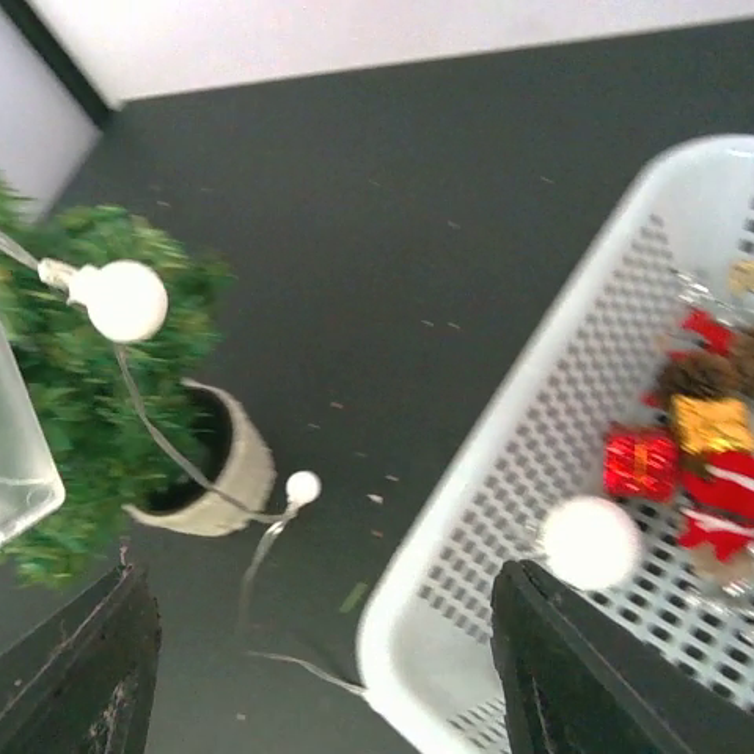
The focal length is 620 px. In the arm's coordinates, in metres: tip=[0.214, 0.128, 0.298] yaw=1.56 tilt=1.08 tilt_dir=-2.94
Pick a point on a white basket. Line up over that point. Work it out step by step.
White basket: pixel (720, 200)
Spot straight below the gripper: (528, 727)
Error right in the image ≈ 0.158 m
Error up in the image ≈ 0.249 m
Image right, in the arm's axes = (cos(yaw), sin(yaw)) = (cos(1.56), sin(1.56)) = (0.011, 1.000)
Image up, in the arm's axes = (-sin(yaw), cos(yaw)) = (-1.000, 0.011)
Move = error right · image right + error up · image up = 0.158 · (0.011, 1.000) + 0.249 · (-1.000, 0.011) = (-0.247, 0.161) m
Goal = tip + move = (0.214, 0.128) + (-0.247, 0.161) = (-0.033, 0.289) m
Length of the move = √((-0.247)² + 0.161²) = 0.295 m
Lined up already (within 0.02 m)? 0.295 ≥ 0.02, so no
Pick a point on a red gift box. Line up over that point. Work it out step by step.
Red gift box: pixel (640, 456)
Spot straight below the gripper: (528, 727)
Error right in the image ≈ 0.084 m
Error up in the image ≈ 0.120 m
Image right, in the arm's axes = (cos(yaw), sin(yaw)) = (cos(1.56), sin(1.56)) = (0.011, 1.000)
Image up, in the arm's axes = (-sin(yaw), cos(yaw)) = (-1.000, 0.011)
Move = error right · image right + error up · image up = 0.084 · (0.011, 1.000) + 0.120 · (-1.000, 0.011) = (-0.119, 0.085) m
Goal = tip + move = (0.214, 0.128) + (-0.119, 0.085) = (0.095, 0.213) m
Length of the move = √((-0.119)² + 0.085²) = 0.146 m
Lined up already (within 0.02 m)? 0.146 ≥ 0.02, so no
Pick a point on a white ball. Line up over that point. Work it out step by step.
White ball: pixel (591, 542)
Spot straight below the gripper: (528, 727)
Error right in the image ≈ 0.050 m
Error up in the image ≈ 0.078 m
Image right, in the arm's axes = (cos(yaw), sin(yaw)) = (cos(1.56), sin(1.56)) = (0.011, 1.000)
Image up, in the arm's axes = (-sin(yaw), cos(yaw)) = (-1.000, 0.011)
Move = error right · image right + error up · image up = 0.050 · (0.011, 1.000) + 0.078 · (-1.000, 0.011) = (-0.077, 0.051) m
Goal = tip + move = (0.214, 0.128) + (-0.077, 0.051) = (0.137, 0.179) m
Length of the move = √((-0.077)² + 0.051²) = 0.092 m
Lined up already (within 0.02 m)? 0.092 ≥ 0.02, so no
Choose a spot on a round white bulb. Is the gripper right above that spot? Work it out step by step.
Round white bulb: pixel (302, 486)
Spot straight below the gripper: (528, 727)
Error right in the image ≈ -0.131 m
Error up in the image ≈ 0.158 m
Image right, in the arm's axes = (cos(yaw), sin(yaw)) = (cos(1.56), sin(1.56)) = (0.011, 1.000)
Image up, in the arm's axes = (-sin(yaw), cos(yaw)) = (-1.000, 0.011)
Move = error right · image right + error up · image up = -0.131 · (0.011, 1.000) + 0.158 · (-1.000, 0.011) = (-0.159, -0.129) m
Goal = tip + move = (0.214, 0.128) + (-0.159, -0.129) = (0.055, -0.001) m
Length of the move = √((-0.159)² + (-0.129)²) = 0.205 m
Lined up (within 0.02 m)? 0.205 ≥ 0.02, so no
